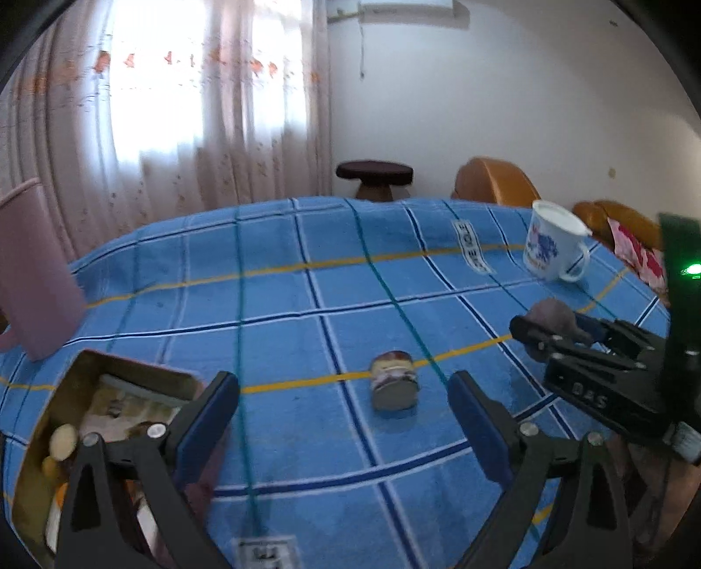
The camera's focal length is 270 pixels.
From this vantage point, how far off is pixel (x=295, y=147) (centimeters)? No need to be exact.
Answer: Roughly 175 cm.
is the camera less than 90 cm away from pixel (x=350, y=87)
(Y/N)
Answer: N.
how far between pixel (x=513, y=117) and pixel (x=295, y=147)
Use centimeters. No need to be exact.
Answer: Roughly 190 cm.
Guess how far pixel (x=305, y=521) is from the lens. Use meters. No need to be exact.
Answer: Roughly 0.11 m.
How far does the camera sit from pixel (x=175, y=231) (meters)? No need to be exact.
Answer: Roughly 0.30 m.
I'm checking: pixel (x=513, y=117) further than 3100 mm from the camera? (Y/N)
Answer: N.
